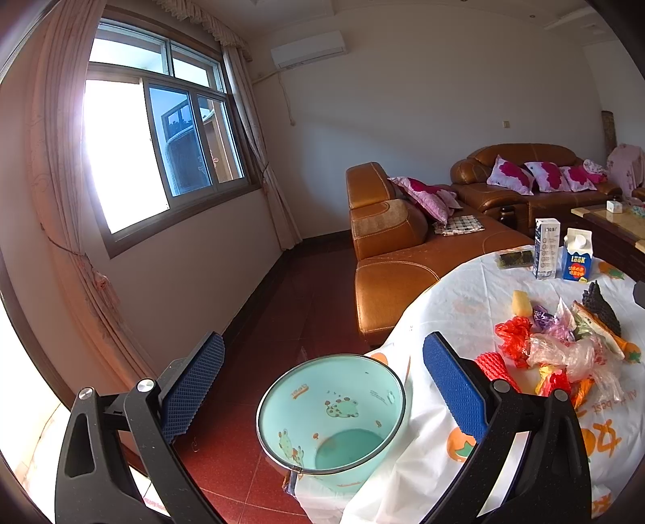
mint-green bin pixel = (334, 419)
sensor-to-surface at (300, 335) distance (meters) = 1.54
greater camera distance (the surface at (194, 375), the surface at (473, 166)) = surface at (473, 166)
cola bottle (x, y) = can't see any cola bottle
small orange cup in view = no
